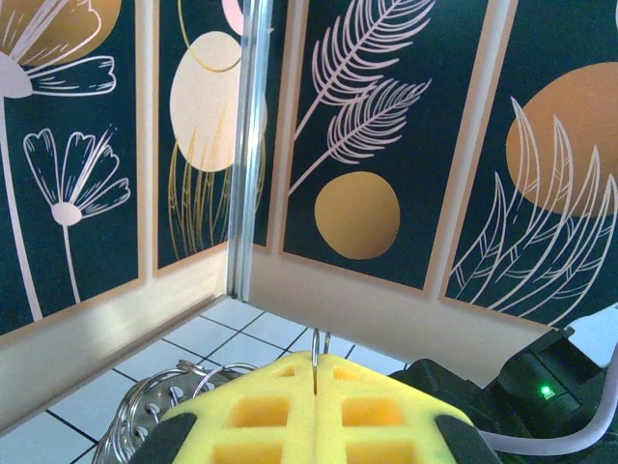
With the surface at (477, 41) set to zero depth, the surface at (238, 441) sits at -548 mm.
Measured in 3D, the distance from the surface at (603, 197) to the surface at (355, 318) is 484 mm.
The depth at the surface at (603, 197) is 588 mm.
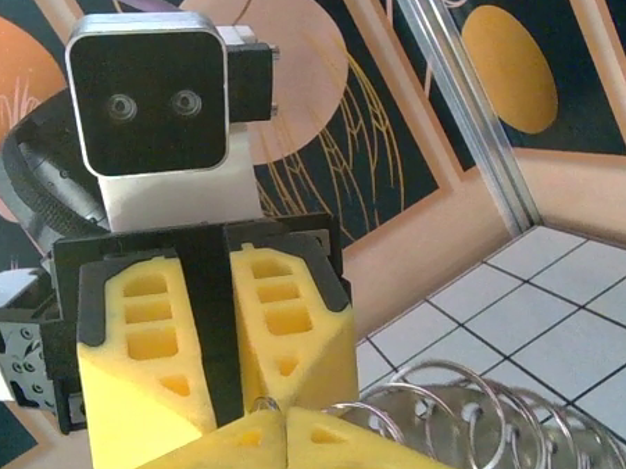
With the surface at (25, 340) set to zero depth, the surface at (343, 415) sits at -132 mm.
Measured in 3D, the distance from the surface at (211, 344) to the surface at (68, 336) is 45 mm.
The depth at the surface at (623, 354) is 530 mm.
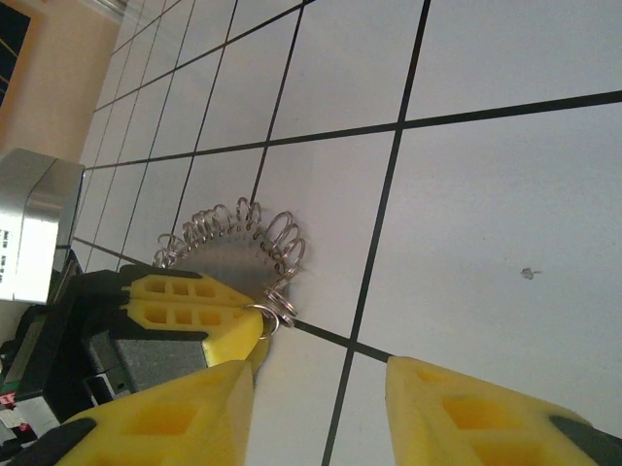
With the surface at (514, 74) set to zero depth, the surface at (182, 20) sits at 279 mm.
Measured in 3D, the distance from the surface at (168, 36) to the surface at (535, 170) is 447 mm.
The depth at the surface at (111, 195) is 449 mm.
